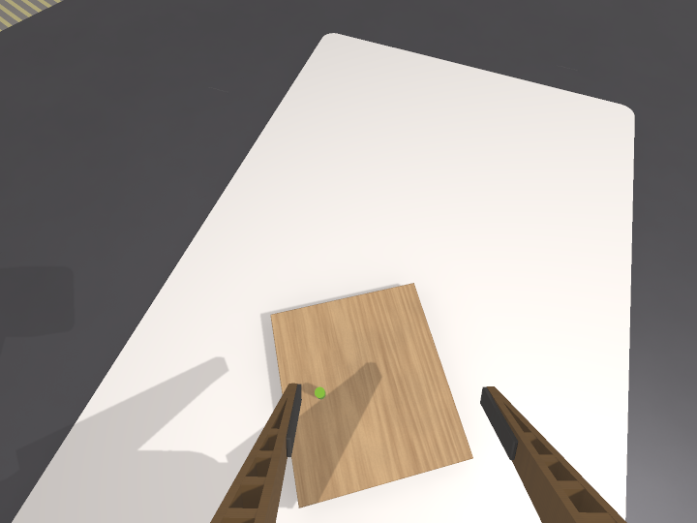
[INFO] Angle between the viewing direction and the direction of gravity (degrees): 25°
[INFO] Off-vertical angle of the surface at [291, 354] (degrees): 90°
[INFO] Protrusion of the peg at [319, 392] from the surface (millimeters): 12 millimeters
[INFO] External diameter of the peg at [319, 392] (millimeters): 6 millimeters
